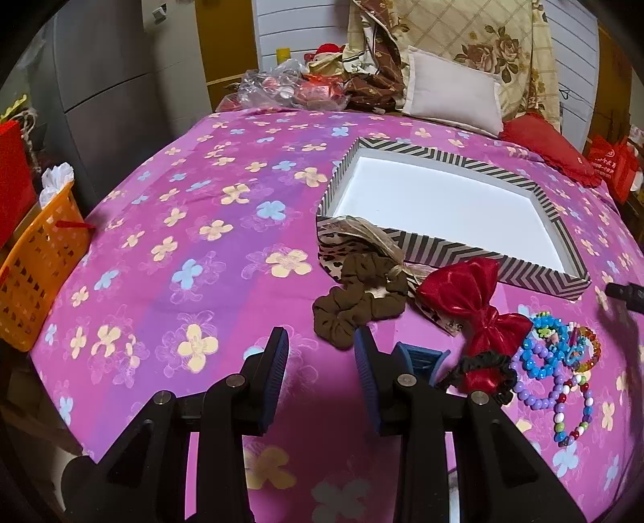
### Which lies at a shorter distance from the camera: the surface at (225, 287) or the surface at (206, 96)?
surface at (225, 287)

### Let me know how far beyond the surface at (245, 395) the surface at (472, 307) sits along the viewing direction. Give it in centimetres. Round it. Leave out the unit.
8

### How far away from the viewer does the surface at (278, 97) sit (centimetres)? Round it. Leave out the unit.
74

### Please give distance of the surface at (221, 220) from the surface at (206, 96). Give it in centimetres. Round it. Leave out the unit.
132

### Find the distance between the surface at (472, 307) and the surface at (494, 210). Give it in centimetres. Round it. Leave out the unit.
22

### Along the viewing direction, how far away is the surface at (494, 210) (centimetres)? Round it. Leave out the unit.
28

### the depth at the surface at (221, 220) (centimetres)? Round it. Leave out the unit.
29

### Compute the norm of the vector from the surface at (278, 97) to the surface at (245, 395). Give it in centimetres. Round it. Leave out the unit.
96

